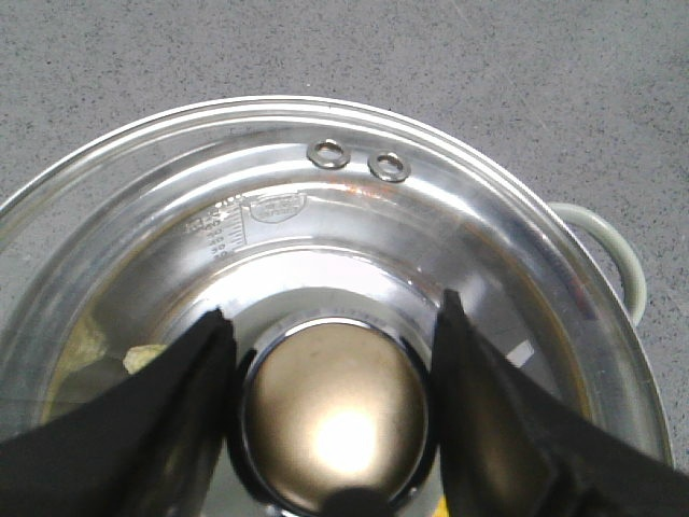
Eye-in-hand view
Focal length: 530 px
If I'm looking through this camera, how far away is the point at [136, 326]?
(1) 103 mm
(2) 206 mm
Answer:
2
What's farther from the viewpoint: the point at [179, 462] or the point at [28, 331]?
(1) the point at [179, 462]
(2) the point at [28, 331]
Answer:
2
Give me the direct distance from the point at [172, 491] to the point at [118, 212].
(1) 137 mm
(2) 559 mm
(3) 68 mm
(4) 277 mm
Answer:
1
Estimate depth: the point at [649, 235].
(1) 866 mm
(2) 398 mm
Answer:
2
Depth estimate for the point at [172, 491], please.
(1) 41 mm
(2) 164 mm
(3) 82 mm
Answer:
3
Give me the range from the camera to the point at [327, 492].
(1) 95 mm
(2) 51 mm
Answer:
1
Could you estimate how far the point at [118, 212] is from the camera?
(1) 81 mm
(2) 127 mm
(3) 52 mm
(4) 197 mm
Answer:
4
Estimate, in the real 3D scene, the distance from the point at [28, 331] to the point at [327, 492].
(1) 141 mm
(2) 98 mm
Answer:
1
